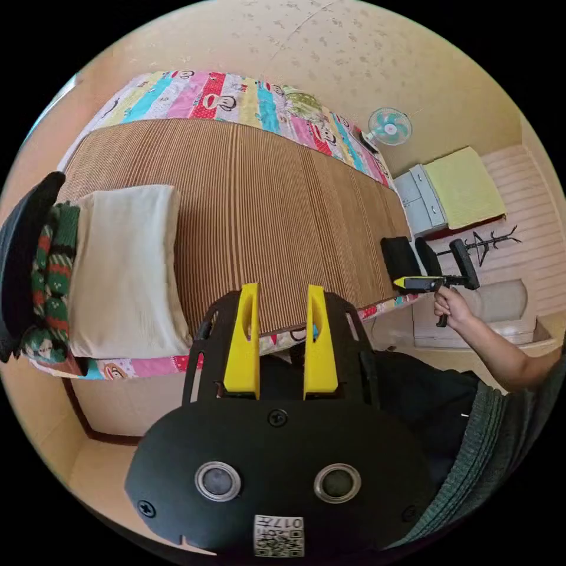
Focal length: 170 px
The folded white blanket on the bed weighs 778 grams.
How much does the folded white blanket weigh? 778 grams
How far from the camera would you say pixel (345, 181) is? 80.6 centimeters
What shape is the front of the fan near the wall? Round
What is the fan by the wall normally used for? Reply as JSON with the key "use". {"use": "moving air to cool people or a room"}
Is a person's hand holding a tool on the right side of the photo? Yes, it is.
